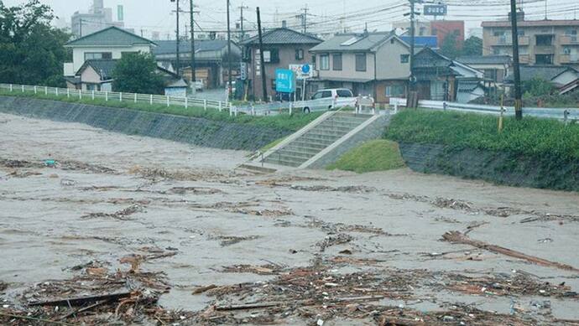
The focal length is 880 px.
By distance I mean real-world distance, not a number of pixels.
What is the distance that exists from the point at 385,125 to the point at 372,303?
21.3m

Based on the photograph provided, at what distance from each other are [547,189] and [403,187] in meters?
4.46

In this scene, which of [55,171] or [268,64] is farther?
[268,64]

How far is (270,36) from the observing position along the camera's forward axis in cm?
6081

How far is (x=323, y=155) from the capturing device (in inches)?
1299

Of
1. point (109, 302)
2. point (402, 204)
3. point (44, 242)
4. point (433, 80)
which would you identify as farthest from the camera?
point (433, 80)

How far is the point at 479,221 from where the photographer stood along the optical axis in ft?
71.5

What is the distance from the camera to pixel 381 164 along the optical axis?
103 ft

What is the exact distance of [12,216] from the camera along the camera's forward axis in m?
22.3

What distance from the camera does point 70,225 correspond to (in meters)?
21.1

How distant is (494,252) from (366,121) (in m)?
17.3

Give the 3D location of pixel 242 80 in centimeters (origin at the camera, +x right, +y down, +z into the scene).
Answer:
(-332, -582, 6144)

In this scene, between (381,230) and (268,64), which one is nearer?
(381,230)

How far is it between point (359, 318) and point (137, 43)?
63029 millimetres

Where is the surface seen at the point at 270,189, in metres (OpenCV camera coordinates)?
(-0.61, 0.86, 28.14)

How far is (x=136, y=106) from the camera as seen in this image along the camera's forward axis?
51.4 metres

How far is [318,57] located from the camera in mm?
57000

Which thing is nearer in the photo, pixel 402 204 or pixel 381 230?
pixel 381 230

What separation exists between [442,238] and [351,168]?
1238 centimetres

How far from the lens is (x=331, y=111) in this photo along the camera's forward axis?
123 ft

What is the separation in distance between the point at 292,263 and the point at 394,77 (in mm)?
37421

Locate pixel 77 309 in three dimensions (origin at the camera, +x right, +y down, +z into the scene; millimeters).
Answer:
(-3243, 2248, 13414)

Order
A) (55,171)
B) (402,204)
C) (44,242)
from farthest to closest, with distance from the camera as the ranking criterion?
(55,171) → (402,204) → (44,242)
